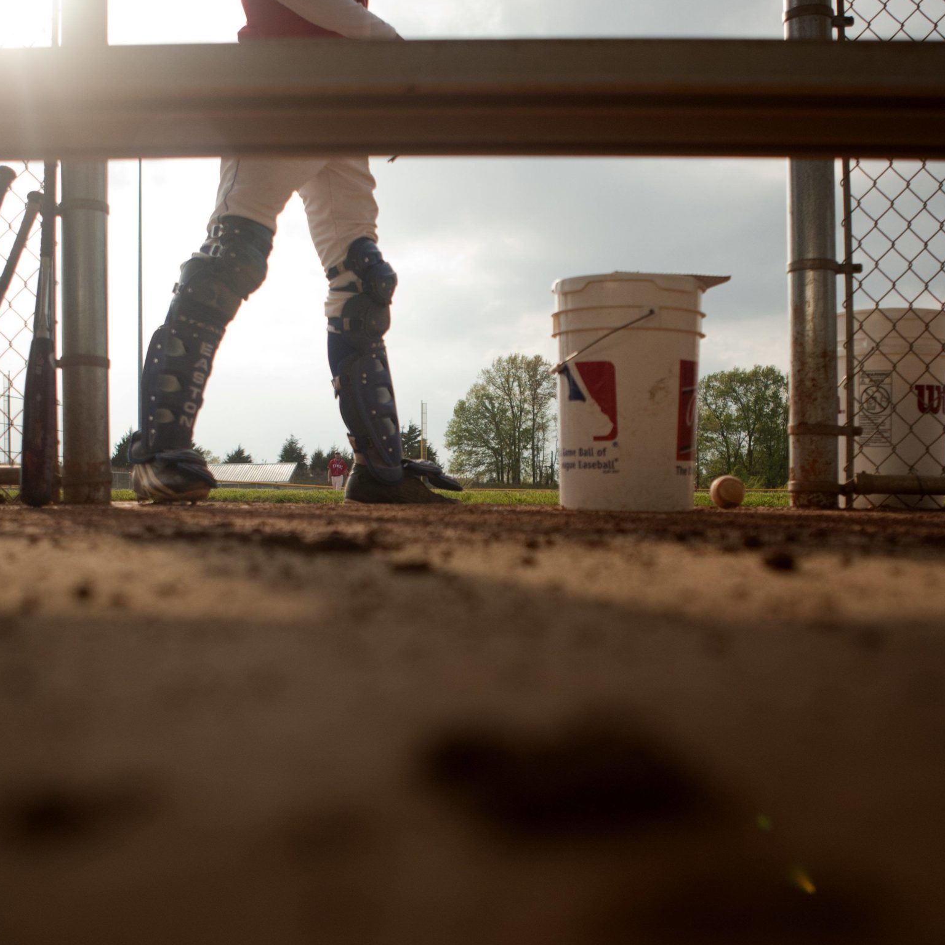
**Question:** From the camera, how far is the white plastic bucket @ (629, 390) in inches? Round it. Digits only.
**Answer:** 74

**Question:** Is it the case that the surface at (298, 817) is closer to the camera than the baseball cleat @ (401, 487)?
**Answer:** Yes.

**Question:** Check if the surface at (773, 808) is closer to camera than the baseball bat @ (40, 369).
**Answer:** Yes.

